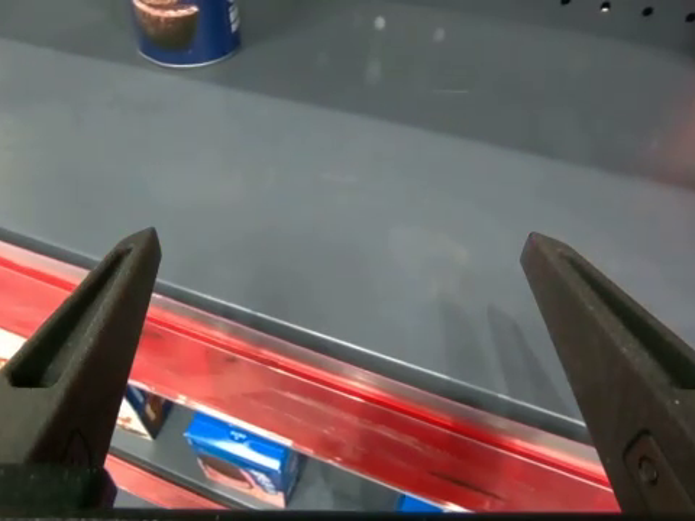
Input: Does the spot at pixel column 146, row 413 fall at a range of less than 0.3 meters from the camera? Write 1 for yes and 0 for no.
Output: 0
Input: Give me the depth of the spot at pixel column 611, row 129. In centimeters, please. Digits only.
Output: 24.5
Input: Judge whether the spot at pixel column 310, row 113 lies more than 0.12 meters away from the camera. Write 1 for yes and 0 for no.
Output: 1
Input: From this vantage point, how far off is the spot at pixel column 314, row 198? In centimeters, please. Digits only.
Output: 20.1
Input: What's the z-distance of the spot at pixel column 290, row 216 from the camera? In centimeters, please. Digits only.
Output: 19.4
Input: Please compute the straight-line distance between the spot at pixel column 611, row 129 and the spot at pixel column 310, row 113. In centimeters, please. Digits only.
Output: 15.0
